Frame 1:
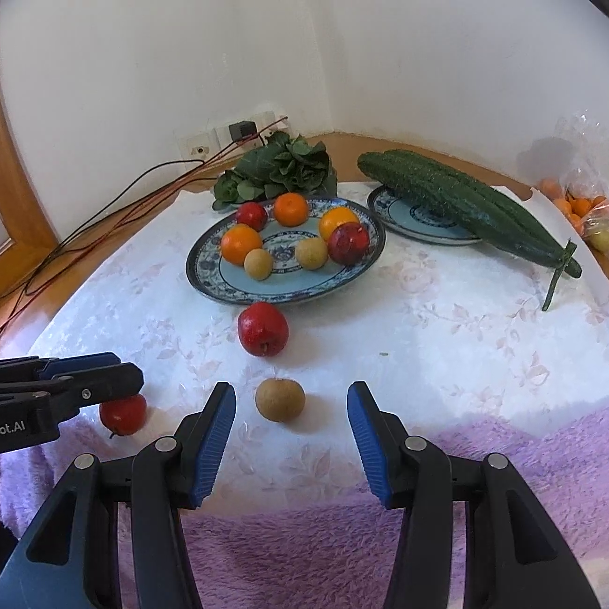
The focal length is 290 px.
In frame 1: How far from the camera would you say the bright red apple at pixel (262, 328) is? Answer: 0.163 meters.
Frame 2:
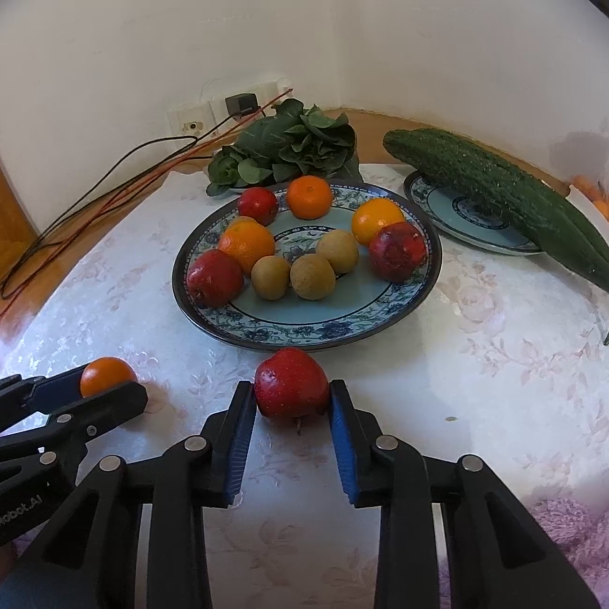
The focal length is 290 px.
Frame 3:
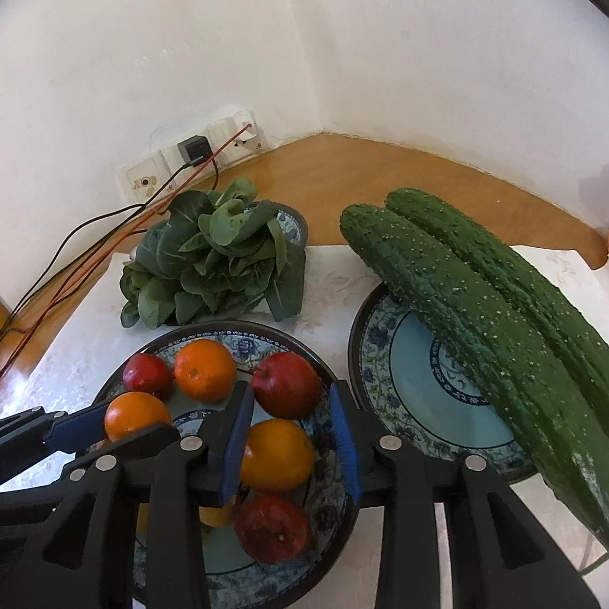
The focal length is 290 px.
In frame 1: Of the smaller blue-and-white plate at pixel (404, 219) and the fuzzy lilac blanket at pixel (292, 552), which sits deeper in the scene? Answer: The smaller blue-and-white plate.
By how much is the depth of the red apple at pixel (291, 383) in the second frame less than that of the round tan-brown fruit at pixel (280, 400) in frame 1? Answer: 0.030 meters.
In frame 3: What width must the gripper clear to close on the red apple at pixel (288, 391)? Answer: 0.032 meters.
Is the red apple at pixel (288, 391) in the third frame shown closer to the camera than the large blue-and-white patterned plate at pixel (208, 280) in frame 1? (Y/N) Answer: Y.
